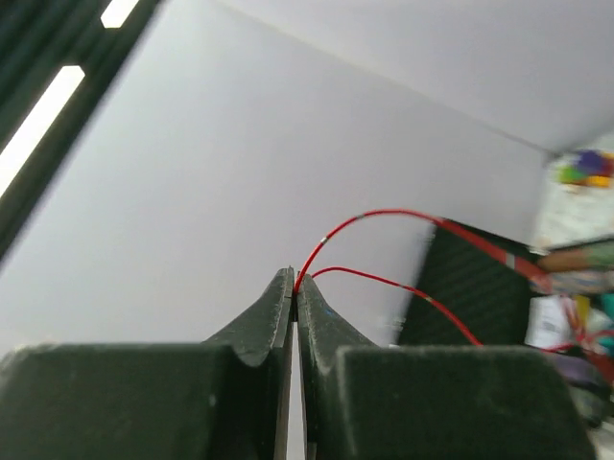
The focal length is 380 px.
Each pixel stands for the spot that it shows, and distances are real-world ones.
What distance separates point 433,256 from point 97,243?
0.663 meters

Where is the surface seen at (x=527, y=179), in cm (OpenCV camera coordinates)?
(54.1, -12.8, 88.5)

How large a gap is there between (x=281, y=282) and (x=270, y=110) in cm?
76.8

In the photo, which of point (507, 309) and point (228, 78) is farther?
point (228, 78)

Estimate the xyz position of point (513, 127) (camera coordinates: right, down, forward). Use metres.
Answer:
(0.505, -0.249, 0.879)

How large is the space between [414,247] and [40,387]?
0.826 metres

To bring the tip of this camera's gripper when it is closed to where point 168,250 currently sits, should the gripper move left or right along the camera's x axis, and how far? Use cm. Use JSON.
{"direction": "left", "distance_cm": 25.6}

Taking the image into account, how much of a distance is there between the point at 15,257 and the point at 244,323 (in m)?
0.780

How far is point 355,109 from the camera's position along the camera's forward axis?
86.8cm

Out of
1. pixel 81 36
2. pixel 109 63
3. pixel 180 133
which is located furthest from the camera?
pixel 109 63

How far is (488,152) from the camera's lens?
2.913 feet

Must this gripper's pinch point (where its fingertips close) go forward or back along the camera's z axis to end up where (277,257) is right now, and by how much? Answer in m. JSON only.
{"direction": "forward", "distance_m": 0.620}

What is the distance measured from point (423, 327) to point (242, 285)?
0.365 metres

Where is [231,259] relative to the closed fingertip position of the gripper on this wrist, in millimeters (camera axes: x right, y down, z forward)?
(-134, 34, 605)

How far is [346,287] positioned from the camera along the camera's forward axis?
0.772 m

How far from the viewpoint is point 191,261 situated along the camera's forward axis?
2.432 ft

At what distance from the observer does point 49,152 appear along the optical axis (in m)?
2.097

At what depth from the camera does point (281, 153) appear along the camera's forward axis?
0.821 meters

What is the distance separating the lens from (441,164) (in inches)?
34.08

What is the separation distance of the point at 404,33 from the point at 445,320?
583mm

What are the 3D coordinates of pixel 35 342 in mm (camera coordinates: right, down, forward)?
(-470, 194, 661)

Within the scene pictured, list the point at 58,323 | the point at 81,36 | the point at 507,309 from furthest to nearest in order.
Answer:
1. the point at 81,36
2. the point at 507,309
3. the point at 58,323

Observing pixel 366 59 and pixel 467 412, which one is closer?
pixel 467 412

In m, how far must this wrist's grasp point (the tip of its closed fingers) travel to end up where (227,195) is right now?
0.656

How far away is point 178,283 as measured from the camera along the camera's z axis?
28.67 inches

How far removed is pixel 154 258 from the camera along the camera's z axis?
73.1 cm

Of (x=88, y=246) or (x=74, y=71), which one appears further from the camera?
(x=74, y=71)
